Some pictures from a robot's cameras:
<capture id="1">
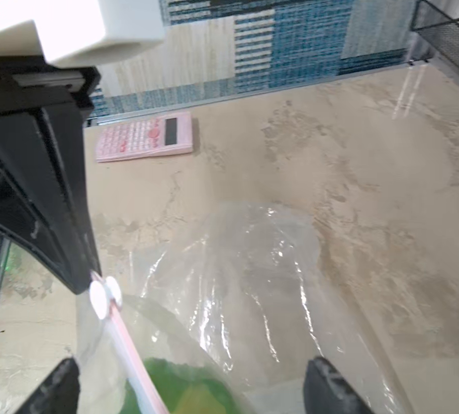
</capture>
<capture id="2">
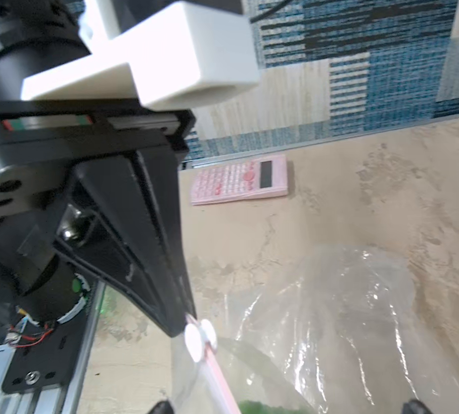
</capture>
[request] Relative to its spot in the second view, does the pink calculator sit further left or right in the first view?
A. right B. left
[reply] B
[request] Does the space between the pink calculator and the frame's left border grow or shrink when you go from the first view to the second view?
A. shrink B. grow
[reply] B
